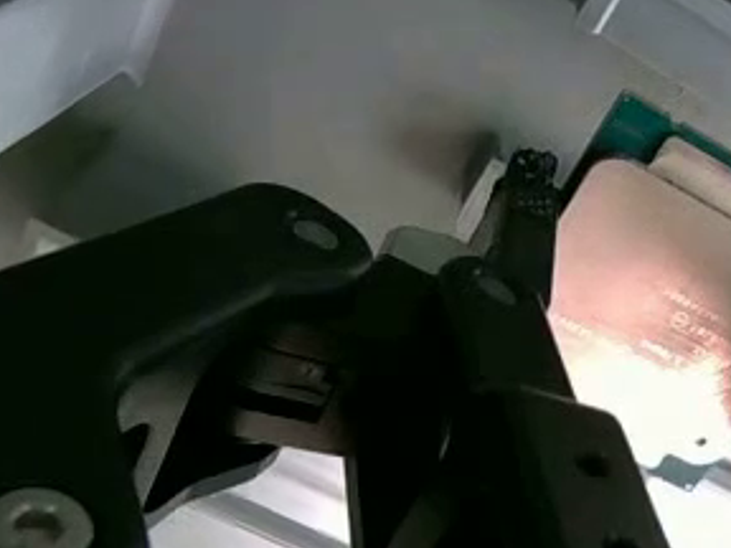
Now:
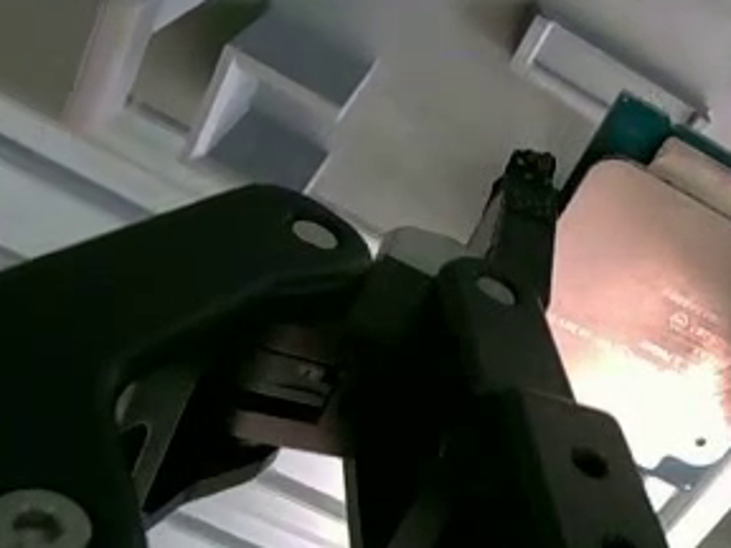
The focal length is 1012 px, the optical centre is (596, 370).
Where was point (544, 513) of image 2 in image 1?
on the gripper
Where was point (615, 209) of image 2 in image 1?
moved
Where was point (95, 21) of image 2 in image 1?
out of view
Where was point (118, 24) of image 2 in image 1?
out of view
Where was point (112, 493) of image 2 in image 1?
on the gripper
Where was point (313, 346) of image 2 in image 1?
on the gripper
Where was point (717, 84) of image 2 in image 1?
out of view
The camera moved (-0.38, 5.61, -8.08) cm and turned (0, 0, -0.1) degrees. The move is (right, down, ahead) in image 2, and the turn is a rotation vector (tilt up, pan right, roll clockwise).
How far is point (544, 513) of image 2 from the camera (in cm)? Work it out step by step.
Same point in image 1: it moves with the camera, so can't triangulate
Estimated depth ≈ 7.8 cm
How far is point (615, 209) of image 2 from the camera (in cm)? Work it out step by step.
Same point in image 1: it moved, so can't triangulate
Estimated depth ≈ 13.5 cm
